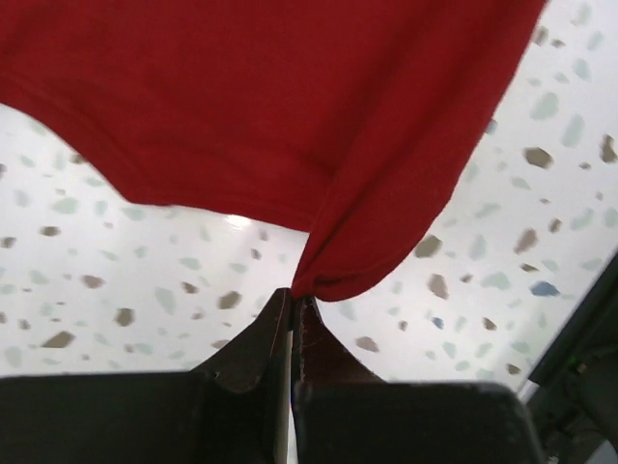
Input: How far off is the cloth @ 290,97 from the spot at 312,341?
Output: 0.198 metres
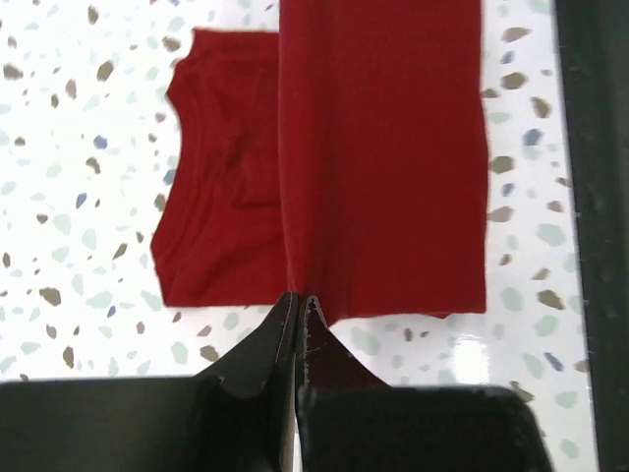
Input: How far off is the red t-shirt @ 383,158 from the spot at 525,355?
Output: 0.184 metres
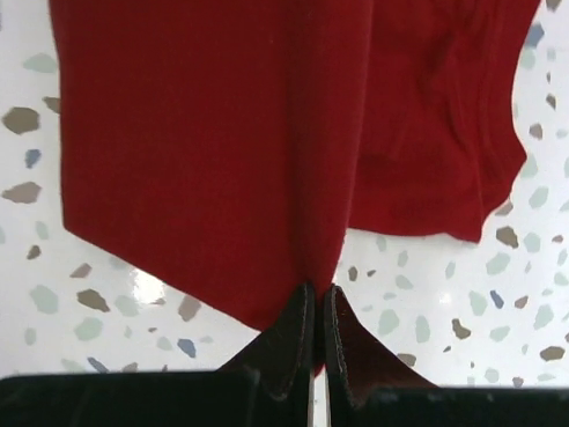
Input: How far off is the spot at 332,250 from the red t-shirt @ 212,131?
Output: 0.107 metres
